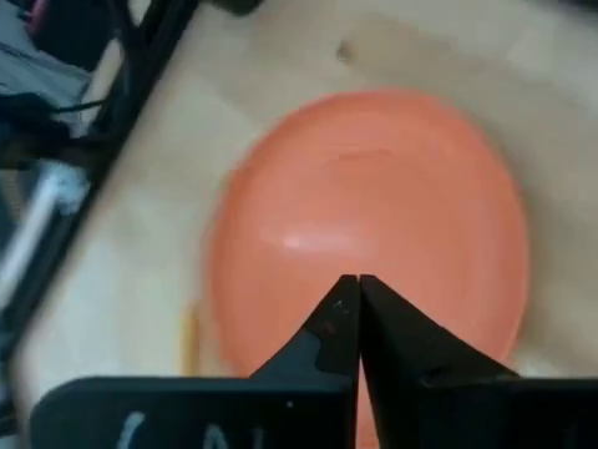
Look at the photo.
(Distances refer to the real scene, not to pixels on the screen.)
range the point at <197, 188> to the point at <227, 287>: 6 in.
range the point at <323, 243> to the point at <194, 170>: 8 in.
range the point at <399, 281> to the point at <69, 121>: 19 in.
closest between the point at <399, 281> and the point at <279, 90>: The point at <399, 281>.
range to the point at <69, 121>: 21 in.
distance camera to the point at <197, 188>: 18 in.
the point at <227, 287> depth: 14 in.
